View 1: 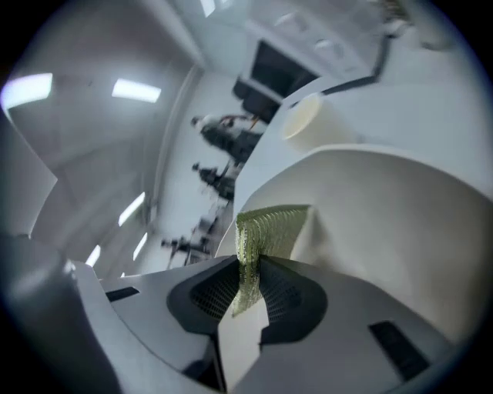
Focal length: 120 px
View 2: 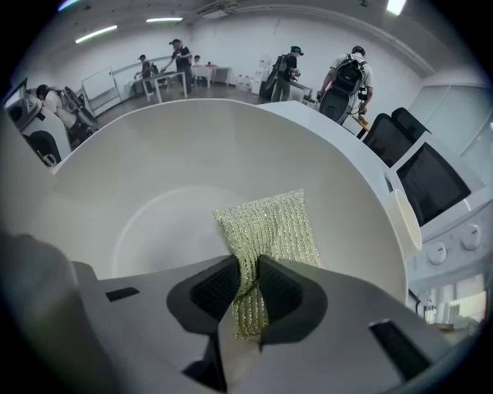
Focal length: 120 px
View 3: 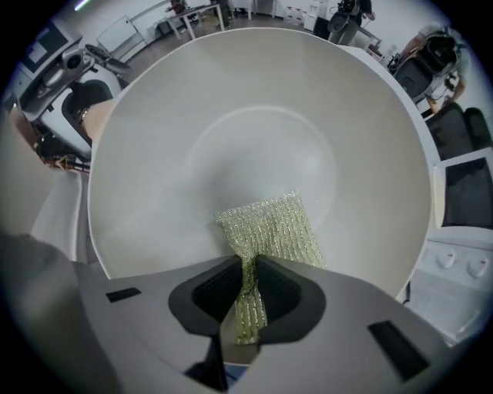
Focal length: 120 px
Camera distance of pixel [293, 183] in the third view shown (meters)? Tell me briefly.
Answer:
The camera is 0.13 meters from pixel [293, 183] in the third view shown.
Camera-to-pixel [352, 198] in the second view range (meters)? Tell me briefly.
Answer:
That's 0.08 meters.
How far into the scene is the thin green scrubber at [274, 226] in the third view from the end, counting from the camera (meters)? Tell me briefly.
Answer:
I'd say 0.12 meters.
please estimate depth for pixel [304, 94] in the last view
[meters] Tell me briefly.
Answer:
Pixel [304, 94] in the last view sits about 0.11 meters away.
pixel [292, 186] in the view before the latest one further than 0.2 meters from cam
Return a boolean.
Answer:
False
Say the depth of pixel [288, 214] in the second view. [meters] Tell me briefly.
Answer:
I'd estimate 0.12 meters.
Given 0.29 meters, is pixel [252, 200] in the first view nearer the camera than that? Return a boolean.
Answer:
True
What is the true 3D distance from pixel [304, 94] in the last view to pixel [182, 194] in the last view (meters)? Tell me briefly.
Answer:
My estimate is 0.20 meters.
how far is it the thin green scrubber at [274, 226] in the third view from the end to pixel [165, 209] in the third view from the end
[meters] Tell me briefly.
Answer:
5.58 meters
